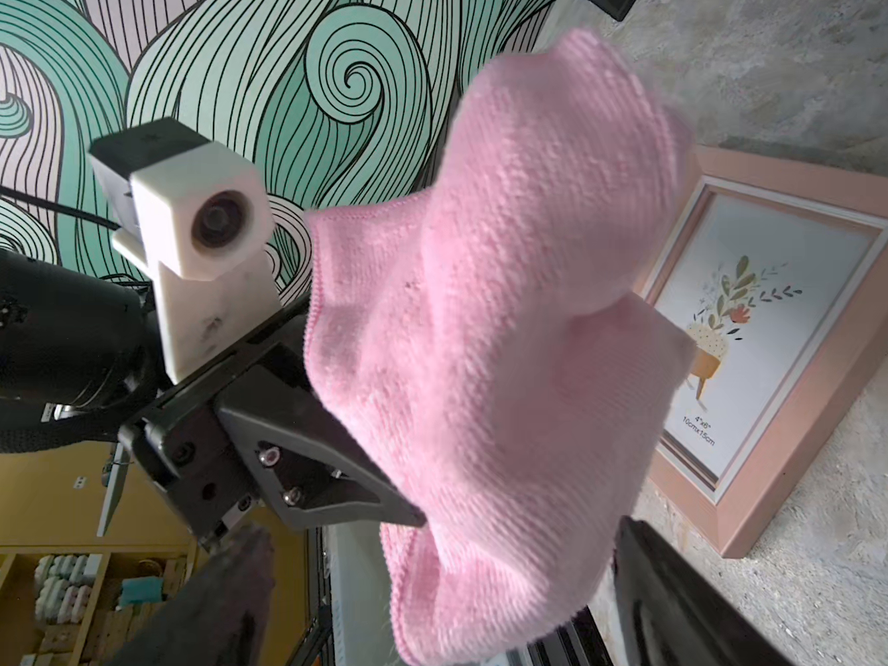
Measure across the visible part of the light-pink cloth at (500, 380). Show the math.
Real size ≈ 12.3 cm
Endpoints: (491, 62), (509, 647)
Size in pixels = √((509 - 491)² + (647 - 62)²) = 585 px
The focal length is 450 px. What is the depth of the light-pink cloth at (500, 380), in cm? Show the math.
Depth = focal length × real size / size in pixels = 450 × 12.3 / 585 = 9.5 cm
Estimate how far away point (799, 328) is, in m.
0.230
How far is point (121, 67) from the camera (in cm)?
51.3
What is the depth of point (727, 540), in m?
0.237
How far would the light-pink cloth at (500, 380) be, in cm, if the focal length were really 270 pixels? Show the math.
Depth = focal length × real size / size in pixels = 270 × 12.3 / 585 = 5.7 cm
